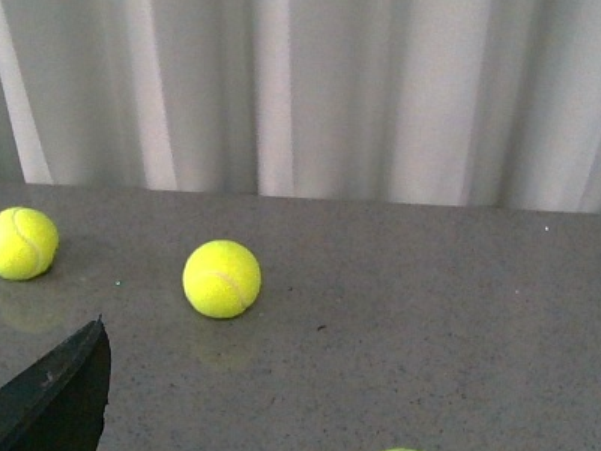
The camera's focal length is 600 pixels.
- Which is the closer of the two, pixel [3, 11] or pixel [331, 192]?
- pixel [3, 11]
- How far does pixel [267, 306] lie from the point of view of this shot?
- approximately 21.4 inches
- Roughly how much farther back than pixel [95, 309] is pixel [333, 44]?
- approximately 3.6 inches
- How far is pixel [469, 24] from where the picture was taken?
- approximately 23.7 inches
